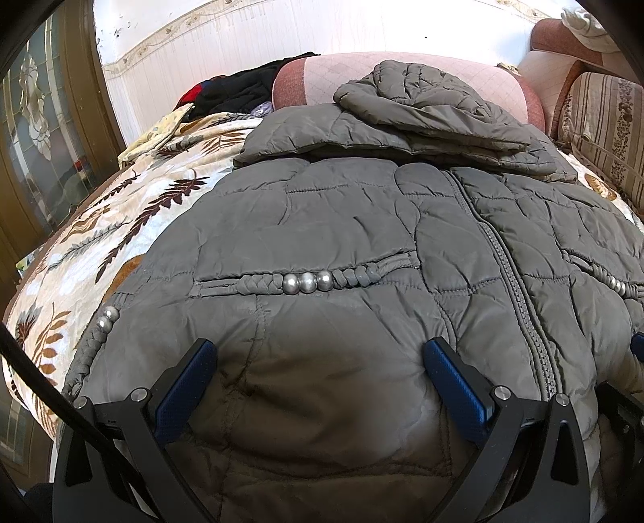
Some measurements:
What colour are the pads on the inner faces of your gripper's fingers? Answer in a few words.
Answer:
Dark blue.
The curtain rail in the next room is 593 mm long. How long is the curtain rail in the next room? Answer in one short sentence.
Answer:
The curtain rail in the next room is 593 mm long.
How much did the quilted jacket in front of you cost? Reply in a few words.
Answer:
Can't tell from the photo.
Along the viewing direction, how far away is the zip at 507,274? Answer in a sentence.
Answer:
That's 4.3in.
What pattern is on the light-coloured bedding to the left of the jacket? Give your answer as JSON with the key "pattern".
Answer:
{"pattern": "leaves"}
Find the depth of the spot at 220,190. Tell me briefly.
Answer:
About 8.6in.
